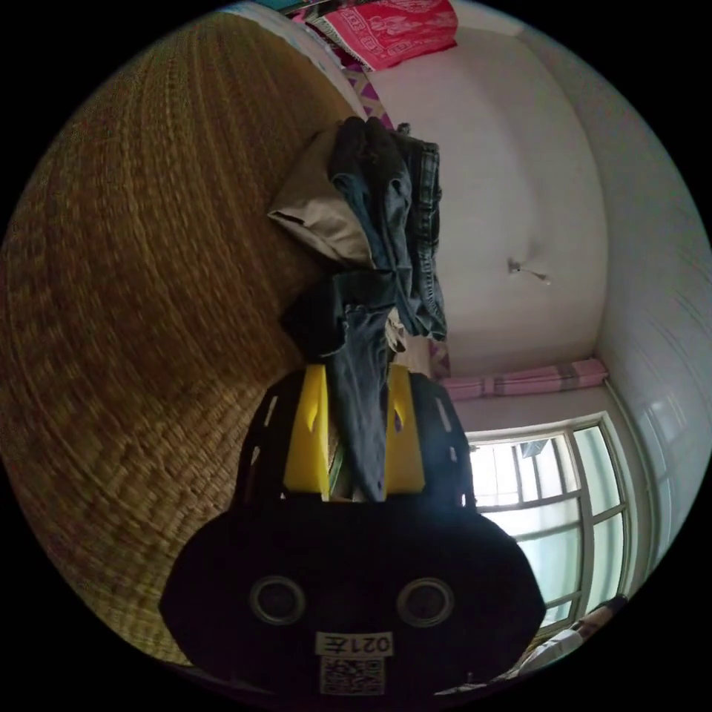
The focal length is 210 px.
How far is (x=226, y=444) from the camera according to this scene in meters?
0.105

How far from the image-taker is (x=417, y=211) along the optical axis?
0.694 ft

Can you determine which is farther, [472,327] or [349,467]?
[472,327]

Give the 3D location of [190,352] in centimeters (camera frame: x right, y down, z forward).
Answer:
(-9.0, -0.6, 9.2)

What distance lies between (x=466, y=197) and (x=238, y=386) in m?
2.007

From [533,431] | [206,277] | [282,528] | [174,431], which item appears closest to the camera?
[282,528]

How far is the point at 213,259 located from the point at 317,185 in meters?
0.119

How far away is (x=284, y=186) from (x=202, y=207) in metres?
0.084

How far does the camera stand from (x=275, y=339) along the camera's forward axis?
0.156 metres

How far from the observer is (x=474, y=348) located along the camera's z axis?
2.193 meters

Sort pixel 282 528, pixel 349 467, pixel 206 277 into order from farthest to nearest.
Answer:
pixel 349 467 → pixel 206 277 → pixel 282 528

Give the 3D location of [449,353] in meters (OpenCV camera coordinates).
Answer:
(1.069, -0.113, 2.338)

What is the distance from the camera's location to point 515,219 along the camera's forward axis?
120.7cm

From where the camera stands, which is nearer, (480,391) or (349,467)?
(349,467)

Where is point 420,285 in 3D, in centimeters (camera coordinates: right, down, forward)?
(10.0, -12.6, 32.1)

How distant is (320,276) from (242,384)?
0.153 meters

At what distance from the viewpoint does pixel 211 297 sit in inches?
4.12

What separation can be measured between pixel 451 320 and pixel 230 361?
7.428 ft

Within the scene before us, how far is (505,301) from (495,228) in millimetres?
727

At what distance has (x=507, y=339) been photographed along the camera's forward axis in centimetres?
197.8

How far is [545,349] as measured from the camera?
1.873m

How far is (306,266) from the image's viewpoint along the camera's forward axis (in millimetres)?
201

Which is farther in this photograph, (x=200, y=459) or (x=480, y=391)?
(x=480, y=391)
